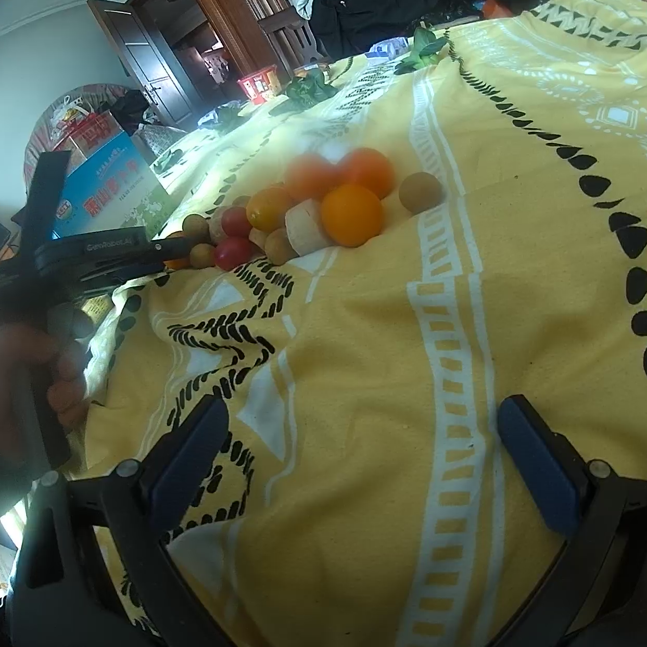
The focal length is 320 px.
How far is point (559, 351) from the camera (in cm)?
9.4
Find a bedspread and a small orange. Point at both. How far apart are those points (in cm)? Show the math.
Bedspread: pixel (595, 134), depth ≈ 15.0 cm
Small orange: pixel (352, 208), depth ≈ 17.1 cm
Gap across the image ≈ 18.2 cm
Depth gap = 17.1 − 15.0 = 2.1 cm
Straight-line distance = √(gap across the image² + depth gap²) = √(18.2² + 2.1²) = 18.3 cm
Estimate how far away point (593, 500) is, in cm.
5.0
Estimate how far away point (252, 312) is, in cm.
17.4
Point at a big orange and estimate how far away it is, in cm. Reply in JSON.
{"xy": [311, 176], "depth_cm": 18.6}
